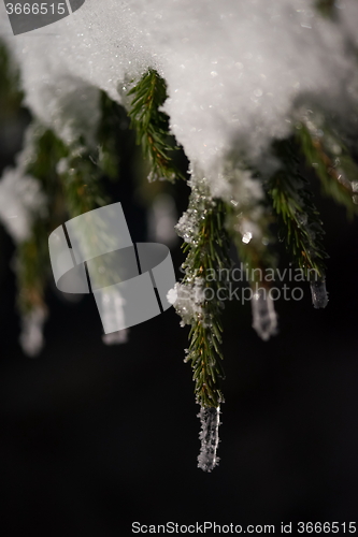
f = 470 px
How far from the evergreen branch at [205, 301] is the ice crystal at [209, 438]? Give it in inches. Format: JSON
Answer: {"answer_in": 2.9}
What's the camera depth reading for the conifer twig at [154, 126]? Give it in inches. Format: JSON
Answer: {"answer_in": 8.6}
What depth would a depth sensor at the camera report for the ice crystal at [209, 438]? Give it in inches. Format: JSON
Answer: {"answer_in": 9.1}
